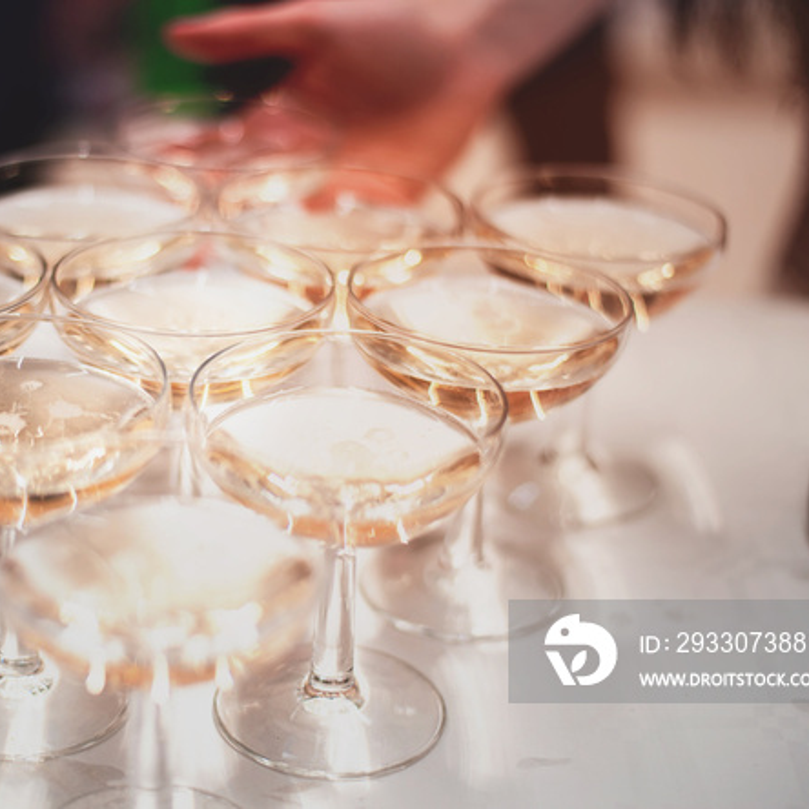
The glass stem at pixel x=336, y=627 measures 1 centimeter across.
The real width of the champagne coupe glass at pixel x=348, y=496 is roughly 8 centimeters.
Between the glass foot base at pixel x=332, y=720 and the glass stem at pixel x=336, y=627, the distance is 3 centimeters.
End to end, the champagne coupe glass at pixel x=348, y=496 spans about 14 centimeters.
